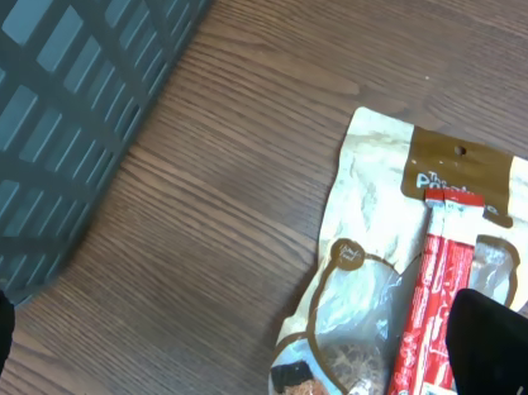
What left-right shift would put the TCP in line with the snack bag at column 403, row 160? I need it in millimeters. Tell me briefly.
About 128 mm right.
gripper pushed 150 mm where it points... still short of the snack bag at column 403, row 160? (Y/N)
Y
What's the remaining forward stroke to the red stick packet at column 422, row 374? I need it in millimeters. Tell me briefly.
87 mm ahead.
how to center the jaws on the red stick packet at column 422, row 374? left or right, up or down, how much
I need it in millimeters. Tell me briefly.
Go 114 mm right and 135 mm down.
